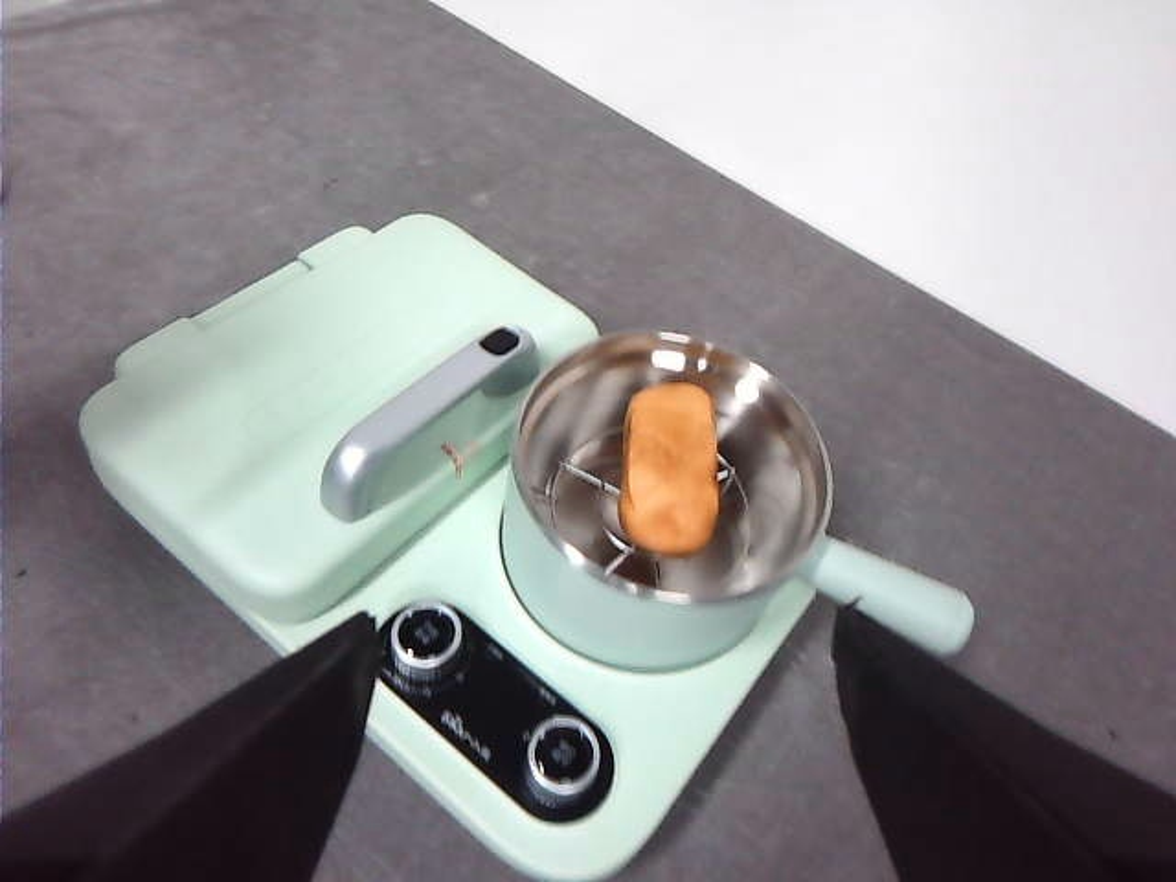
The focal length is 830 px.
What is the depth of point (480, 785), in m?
0.37
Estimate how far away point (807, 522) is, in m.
0.39
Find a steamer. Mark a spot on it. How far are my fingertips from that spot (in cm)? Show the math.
Where the fingertips would meet: pixel (609, 636), depth ≈ 12.3 cm
Steamer: pixel (634, 616), depth ≈ 36.9 cm
Ahead = object depth - fingertip depth = 36.9 - 12.3 = 24.6 cm
Right of the fingertips ≈ 1.3 cm
Down from the fingertips ≈ 5.0 cm
Straight-line distance = √(ahead² + right² + down²) = √(24.6² + 1.3² + 5.0²) = 25.1 cm
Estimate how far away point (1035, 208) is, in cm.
64.5
